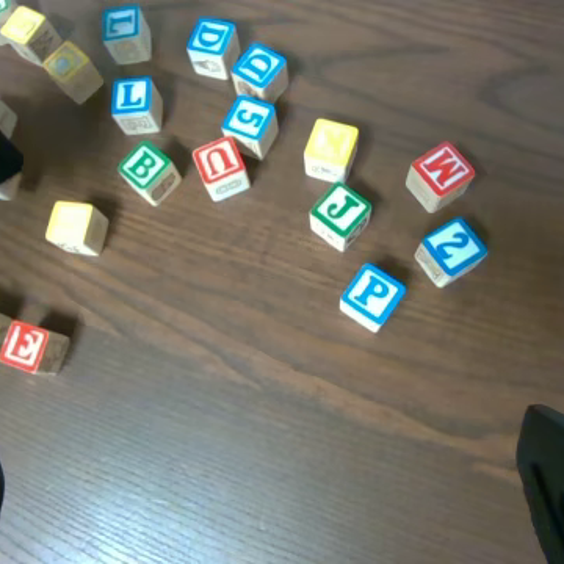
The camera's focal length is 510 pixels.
From the camera's angle, does the yellow block at (331, 146) head right if it's pushed at the blank yellow cube at (27, 30)?
[A] no
[B] yes
A

In the camera's view, which way would the yellow-faced cube at (77, 226) need to slide to line up with the yellow block at (331, 146): right or left?
[A] left
[B] right
B

Assuming grippers parked at each side edge of the image and the closer one picks things up, will the right gripper pick up the yellow-faced cube at (77, 226)?
[A] yes
[B] no
B

If you kept only the pixel columns with index below width / 2, would the blank yellow cube at (27, 30) still be visible?
[A] yes
[B] no
A

If a gradient fades the image to black at its top edge, which of the blank yellow cube at (27, 30) or the yellow block at (331, 146) would be dimmed more?
[A] the yellow block
[B] the blank yellow cube
B

